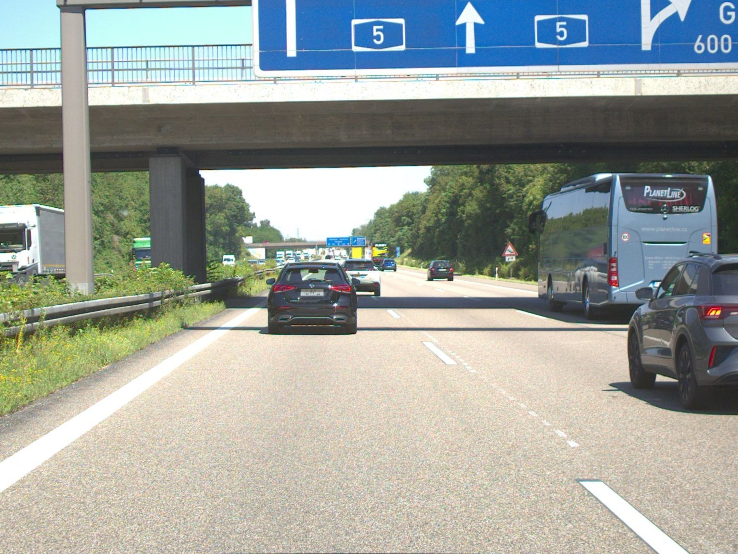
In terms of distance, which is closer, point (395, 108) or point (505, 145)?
point (395, 108)

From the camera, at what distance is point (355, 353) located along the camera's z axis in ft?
82.2

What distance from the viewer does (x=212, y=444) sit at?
12.8m

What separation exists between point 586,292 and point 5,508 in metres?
33.2

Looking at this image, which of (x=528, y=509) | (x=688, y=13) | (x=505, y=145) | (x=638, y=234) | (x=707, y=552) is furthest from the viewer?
(x=505, y=145)

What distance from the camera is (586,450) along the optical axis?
1263cm

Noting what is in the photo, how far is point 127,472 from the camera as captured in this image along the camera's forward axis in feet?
36.6

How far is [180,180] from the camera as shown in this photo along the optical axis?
48.5 metres

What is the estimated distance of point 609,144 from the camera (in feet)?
185

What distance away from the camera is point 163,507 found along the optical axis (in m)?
9.67

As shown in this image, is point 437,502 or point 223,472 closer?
point 437,502

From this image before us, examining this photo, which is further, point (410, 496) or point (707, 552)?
point (410, 496)

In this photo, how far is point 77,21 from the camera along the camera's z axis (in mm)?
31315

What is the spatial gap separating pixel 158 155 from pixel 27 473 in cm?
4578

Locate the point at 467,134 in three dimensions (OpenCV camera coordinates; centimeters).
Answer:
(301, -435, 4852)

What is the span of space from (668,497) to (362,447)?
10.5ft

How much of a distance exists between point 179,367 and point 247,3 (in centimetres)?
1196

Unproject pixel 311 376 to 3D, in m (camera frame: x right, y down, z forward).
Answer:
(-0.72, 1.25, 19.91)

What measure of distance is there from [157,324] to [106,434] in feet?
49.9

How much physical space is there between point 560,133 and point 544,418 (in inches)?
1348

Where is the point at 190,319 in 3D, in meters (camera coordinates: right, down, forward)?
(-3.68, 0.87, 32.50)

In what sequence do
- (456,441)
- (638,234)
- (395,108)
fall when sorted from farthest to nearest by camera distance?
(395,108) → (638,234) → (456,441)

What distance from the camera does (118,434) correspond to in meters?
13.5
